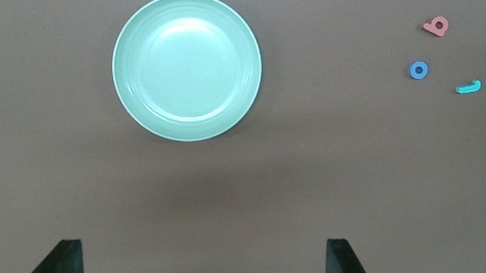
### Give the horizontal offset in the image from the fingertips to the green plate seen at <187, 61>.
2.0 inches to the left

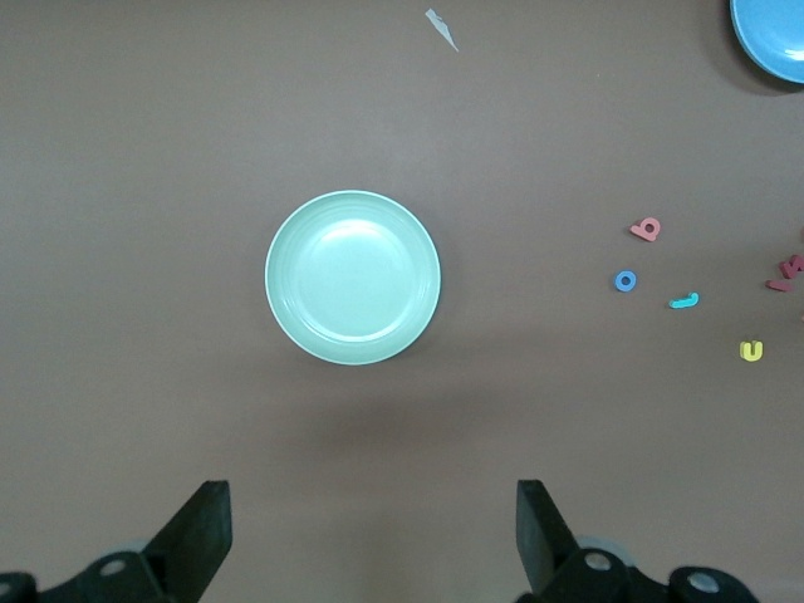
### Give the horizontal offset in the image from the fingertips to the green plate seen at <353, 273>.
2.0 inches to the left

